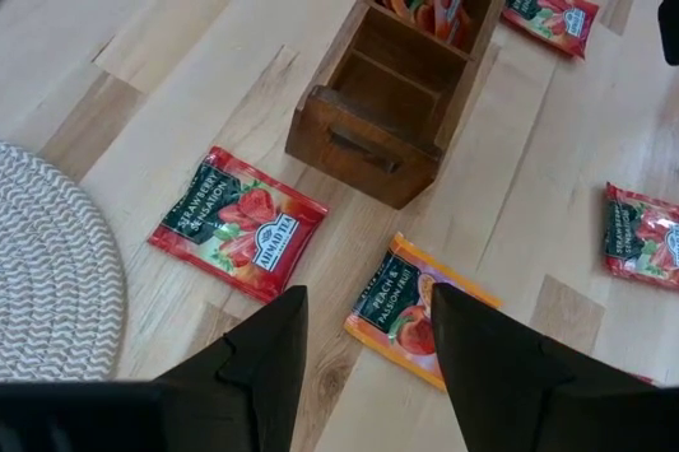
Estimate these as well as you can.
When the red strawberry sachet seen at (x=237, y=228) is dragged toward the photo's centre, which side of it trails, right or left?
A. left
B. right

A.

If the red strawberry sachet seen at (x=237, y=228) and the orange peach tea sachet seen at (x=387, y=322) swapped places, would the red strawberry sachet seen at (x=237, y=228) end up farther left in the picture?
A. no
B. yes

A.

